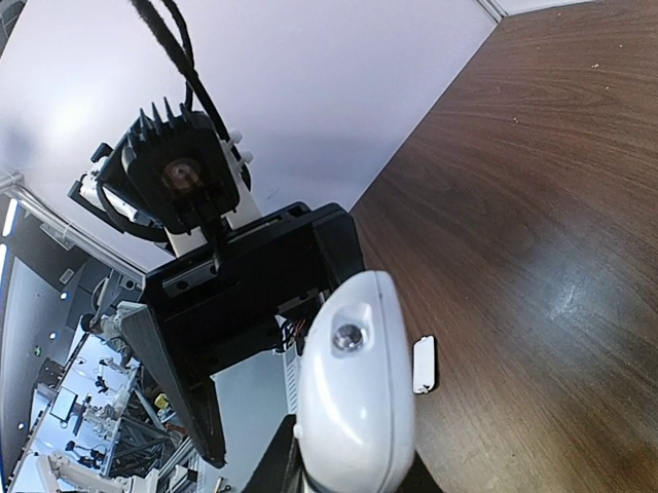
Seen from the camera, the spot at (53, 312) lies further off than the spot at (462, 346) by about 335.9cm.
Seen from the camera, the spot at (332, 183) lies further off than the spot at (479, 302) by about 42.7cm.
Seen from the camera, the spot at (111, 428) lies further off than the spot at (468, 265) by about 200.4cm.
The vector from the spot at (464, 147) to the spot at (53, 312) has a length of 526.8cm.
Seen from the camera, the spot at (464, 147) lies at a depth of 49.3cm.
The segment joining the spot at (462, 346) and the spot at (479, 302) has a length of 4.7cm.
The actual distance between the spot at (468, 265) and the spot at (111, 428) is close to 334.4cm.
